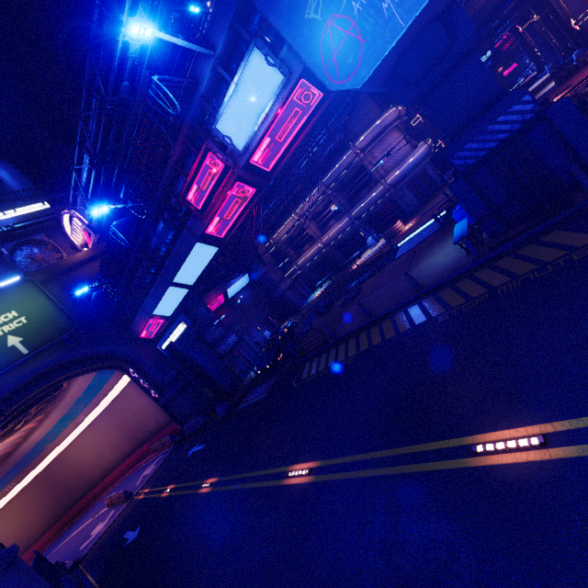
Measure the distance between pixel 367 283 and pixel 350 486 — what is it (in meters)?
15.8

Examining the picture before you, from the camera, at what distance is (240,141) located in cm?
1204

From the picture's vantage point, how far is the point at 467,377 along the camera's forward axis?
23.8ft

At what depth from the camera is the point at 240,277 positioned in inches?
1458

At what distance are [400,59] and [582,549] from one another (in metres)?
13.2

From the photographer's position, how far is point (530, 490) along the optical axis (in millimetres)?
4477

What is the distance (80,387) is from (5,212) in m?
17.8

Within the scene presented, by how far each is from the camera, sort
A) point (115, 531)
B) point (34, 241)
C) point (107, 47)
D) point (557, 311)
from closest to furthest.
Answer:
point (557, 311) < point (107, 47) < point (115, 531) < point (34, 241)

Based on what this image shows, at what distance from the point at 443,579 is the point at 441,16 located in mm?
14817

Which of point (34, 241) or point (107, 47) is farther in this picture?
point (34, 241)

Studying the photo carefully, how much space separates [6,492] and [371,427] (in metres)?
54.0

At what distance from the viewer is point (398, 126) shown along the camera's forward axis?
29.3 metres

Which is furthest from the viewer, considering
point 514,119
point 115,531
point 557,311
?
point 115,531

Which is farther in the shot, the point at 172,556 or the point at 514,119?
the point at 172,556

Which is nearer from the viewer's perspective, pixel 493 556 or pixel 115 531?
pixel 493 556

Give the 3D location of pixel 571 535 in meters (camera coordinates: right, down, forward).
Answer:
(3.57, 3.10, 3.77)

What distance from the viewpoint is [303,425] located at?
11.7 metres

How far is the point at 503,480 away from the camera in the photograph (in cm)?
486

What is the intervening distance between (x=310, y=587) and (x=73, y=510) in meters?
49.3

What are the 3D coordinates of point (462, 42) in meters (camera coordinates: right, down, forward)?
(5.68, -8.47, 9.91)

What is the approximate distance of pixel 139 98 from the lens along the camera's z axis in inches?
855

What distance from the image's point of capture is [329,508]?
721 centimetres

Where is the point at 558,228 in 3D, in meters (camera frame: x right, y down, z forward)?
(8.44, -2.10, 9.39)
